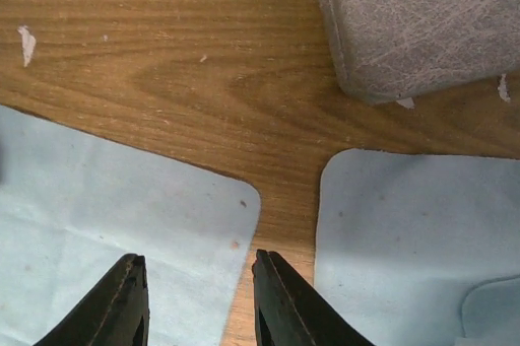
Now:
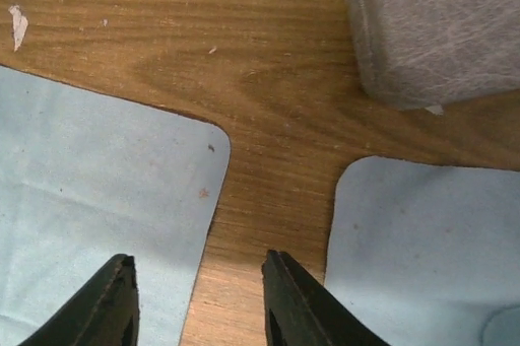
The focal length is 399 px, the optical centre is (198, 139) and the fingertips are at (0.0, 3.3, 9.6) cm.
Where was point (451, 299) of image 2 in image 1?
[431, 278]
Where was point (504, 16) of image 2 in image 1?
[451, 18]
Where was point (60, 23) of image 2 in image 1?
[65, 40]
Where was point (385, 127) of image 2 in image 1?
[362, 121]
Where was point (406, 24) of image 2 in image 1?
[367, 29]
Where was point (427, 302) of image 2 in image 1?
[409, 282]
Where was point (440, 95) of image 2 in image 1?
[401, 89]
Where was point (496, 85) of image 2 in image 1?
[449, 79]
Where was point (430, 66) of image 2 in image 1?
[390, 64]
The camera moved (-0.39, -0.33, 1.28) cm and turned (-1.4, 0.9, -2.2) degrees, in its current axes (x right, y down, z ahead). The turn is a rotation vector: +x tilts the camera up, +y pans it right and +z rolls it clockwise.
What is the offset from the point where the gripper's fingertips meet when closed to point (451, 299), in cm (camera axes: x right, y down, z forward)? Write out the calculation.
In image 1: (431, 278)
Lens distortion: small
Corrected for the turn = (431, 278) rotated by (1.4, -0.9, 2.2) degrees = (416, 275)
Shift in x = 416 − 451 = -35 px
Pixels from centre = 416 − 198 = 218 px
Depth = (focal length × move right − pixels from centre × move ahead) / shift = (399 × (-0.39) − 218 × 1.28) / (-35) = (-155.61 − 279.04) / (-35) = -434.65 / (-35) = 12.4 cm
Right of the camera ≈ 8.0 cm
Down from the camera ≈ 5.1 cm
Offset = (right, down, depth) − fingertips = (8.0, 5.1, 12.4) − (0.0, 3.3, 9.6) = (8.0, 1.8, 2.8) cm
Between the fingers? no
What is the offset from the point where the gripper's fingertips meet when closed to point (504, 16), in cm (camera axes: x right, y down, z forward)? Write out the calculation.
In image 1: (451, 18)
Lens distortion: small
Corrected for the turn = (451, 18) rotated by (1.4, -0.9, 2.2) degrees = (449, 18)
Shift in x = 449 − 504 = -55 px
Pixels from centre = 449 − 198 = 251 px
Depth = (focal length × move right − pixels from centre × move ahead) / shift = (399 × (-0.39) − 251 × 1.28) / (-55) = (-155.61 − 321.28) / (-55) = -476.89 / (-55) = 8.7 cm
Right of the camera = (x − centre x) × depth / focal length = (504 − 198) × 8.7 / 399 = 6.7 cm
Down from the camera = (y − centre y) × depth / focal length = (16 − 139) × 8.7 / 399 = -2.7 cm
Offset = (right, down, depth) − fingertips = (6.7, -2.7, 8.7) − (0.0, 3.3, 9.6) = (6.7, -6.0, -0.9) cm
Between the fingers? no
